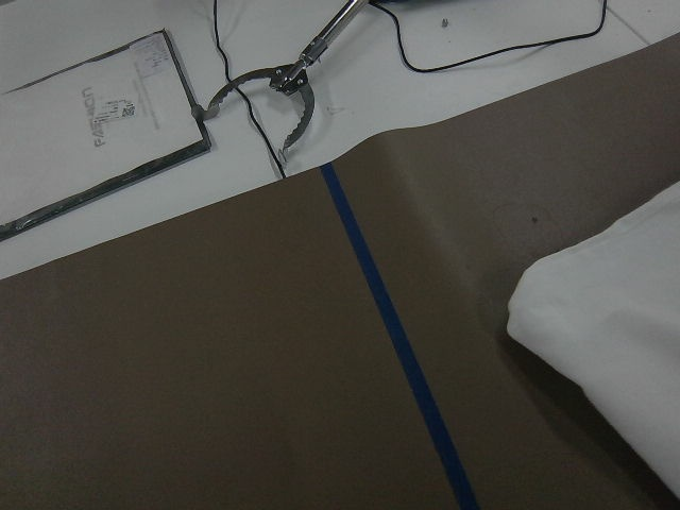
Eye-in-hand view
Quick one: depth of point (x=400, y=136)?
40.2cm
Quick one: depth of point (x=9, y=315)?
37.8cm
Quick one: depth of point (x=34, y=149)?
62.9cm
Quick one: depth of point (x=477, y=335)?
31.3cm
